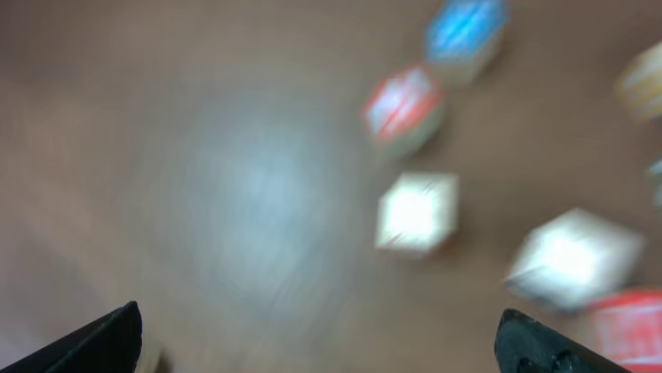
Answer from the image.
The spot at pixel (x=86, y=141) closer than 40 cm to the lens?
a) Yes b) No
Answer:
a
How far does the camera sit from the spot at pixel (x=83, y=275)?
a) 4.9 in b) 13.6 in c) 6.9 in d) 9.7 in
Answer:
d
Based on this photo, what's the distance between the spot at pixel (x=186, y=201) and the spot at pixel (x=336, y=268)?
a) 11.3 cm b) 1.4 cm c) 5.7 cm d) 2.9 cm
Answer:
a
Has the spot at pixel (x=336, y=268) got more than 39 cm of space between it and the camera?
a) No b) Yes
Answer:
a
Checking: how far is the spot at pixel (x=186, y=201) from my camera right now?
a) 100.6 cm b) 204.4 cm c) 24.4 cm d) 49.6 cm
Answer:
c
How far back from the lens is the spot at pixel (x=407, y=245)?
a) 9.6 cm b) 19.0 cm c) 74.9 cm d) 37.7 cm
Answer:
b
